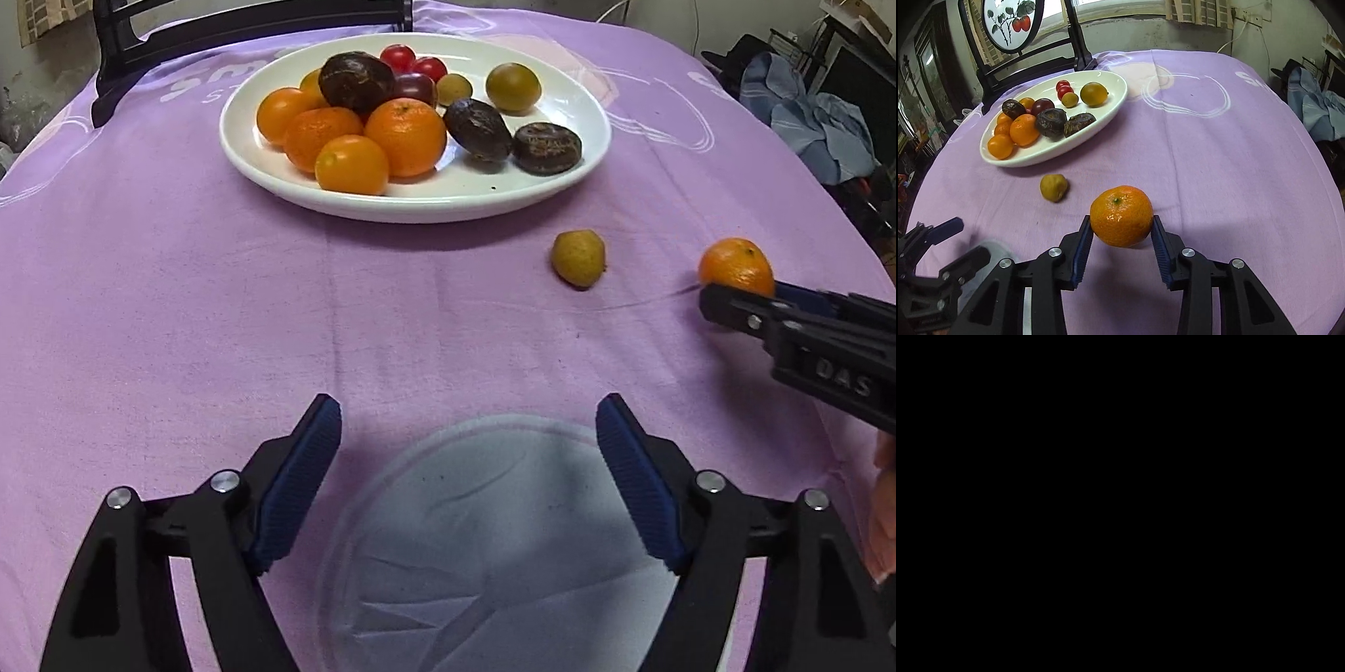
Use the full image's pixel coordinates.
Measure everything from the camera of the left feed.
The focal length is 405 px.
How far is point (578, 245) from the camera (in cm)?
18.1
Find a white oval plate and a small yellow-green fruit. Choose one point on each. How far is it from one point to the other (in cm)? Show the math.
White oval plate: at (539, 196), depth ≈ 18.0 cm
Small yellow-green fruit: at (578, 256), depth ≈ 18.0 cm
Offset in the image plane ≈ 3.3 cm
Depth offset = 18.0 - 18.0 = 0.0 cm
Total distance = √(offset in the image plane² + depth offset²) = √(3.3² + 0.0²) = 3.3 cm
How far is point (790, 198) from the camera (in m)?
0.281
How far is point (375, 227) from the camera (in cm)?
19.7
